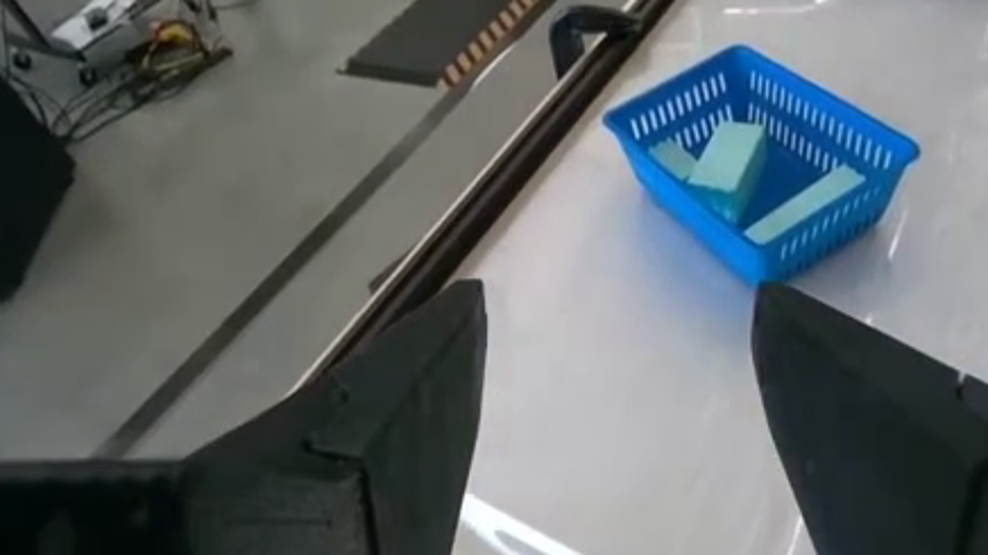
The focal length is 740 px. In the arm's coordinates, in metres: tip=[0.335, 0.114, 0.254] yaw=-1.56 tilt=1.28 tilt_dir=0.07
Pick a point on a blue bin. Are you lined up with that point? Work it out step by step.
Blue bin: at (848, 127)
Spot straight below the gripper: below the picture
Error right in the picture ~ 0.128 m
Error up in the picture ~ 0.283 m
Picture right, in the arm's axes = (cos(yaw), sin(yaw)) = (cos(-1.56), sin(-1.56)) = (0.011, -1.000)
Picture up, in the arm's axes = (-sin(yaw), cos(yaw)) = (1.000, 0.011)
Move = error right * picture right + error up * picture up = 0.128 * (0.011, -1.000) + 0.283 * (1.000, 0.011) = (0.284, -0.125) m
Target = tip + move = (0.335, 0.114) + (0.284, -0.125) = (0.619, -0.011) m
Distance to move = sqrt(0.284**2 + (-0.125)**2) = 0.310 m
Lined up (within 0.02 m)? 0.310 >= 0.02, so no
